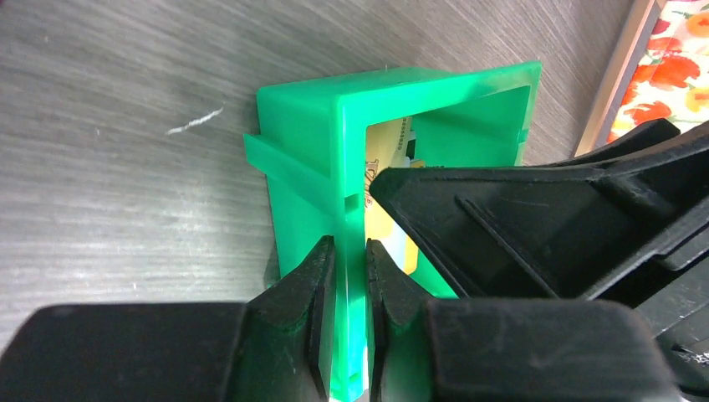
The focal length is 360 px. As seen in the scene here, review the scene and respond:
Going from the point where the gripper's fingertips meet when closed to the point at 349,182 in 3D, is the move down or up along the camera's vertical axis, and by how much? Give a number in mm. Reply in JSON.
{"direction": "up", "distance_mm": 25}

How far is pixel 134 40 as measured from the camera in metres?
0.132

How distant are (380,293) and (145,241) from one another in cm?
12.3

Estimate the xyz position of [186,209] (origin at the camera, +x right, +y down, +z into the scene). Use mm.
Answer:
(-78, 3, 167)

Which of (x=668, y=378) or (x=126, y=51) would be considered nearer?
(x=668, y=378)

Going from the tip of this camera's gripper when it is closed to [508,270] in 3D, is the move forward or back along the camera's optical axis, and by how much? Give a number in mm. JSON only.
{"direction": "back", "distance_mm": 24}

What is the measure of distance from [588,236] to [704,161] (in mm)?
36

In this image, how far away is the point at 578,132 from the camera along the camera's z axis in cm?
43.7

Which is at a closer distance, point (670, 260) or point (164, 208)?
point (670, 260)

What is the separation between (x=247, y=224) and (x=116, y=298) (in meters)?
0.067

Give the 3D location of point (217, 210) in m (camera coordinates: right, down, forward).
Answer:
(-0.067, 0.004, 0.177)

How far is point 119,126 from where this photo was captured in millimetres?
139

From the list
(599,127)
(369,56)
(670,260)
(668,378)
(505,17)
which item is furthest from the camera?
(599,127)

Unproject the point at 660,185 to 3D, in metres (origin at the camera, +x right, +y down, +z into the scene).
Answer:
(0.089, -0.005, 0.104)

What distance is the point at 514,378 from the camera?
0.030 metres

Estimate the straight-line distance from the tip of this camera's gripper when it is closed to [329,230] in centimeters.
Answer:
1.1

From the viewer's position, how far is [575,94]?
39.2cm

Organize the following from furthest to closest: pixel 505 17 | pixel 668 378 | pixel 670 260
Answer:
pixel 505 17 > pixel 670 260 > pixel 668 378

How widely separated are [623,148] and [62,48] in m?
0.218

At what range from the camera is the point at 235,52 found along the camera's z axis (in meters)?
0.155

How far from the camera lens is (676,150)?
0.321ft

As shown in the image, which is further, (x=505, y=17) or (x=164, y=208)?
(x=505, y=17)

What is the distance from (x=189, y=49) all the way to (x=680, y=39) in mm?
349

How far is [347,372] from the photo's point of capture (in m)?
0.150

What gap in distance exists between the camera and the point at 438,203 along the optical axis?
0.135 metres

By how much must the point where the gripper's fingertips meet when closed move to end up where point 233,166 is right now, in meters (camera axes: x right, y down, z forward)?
(-0.056, -0.036, 0.024)
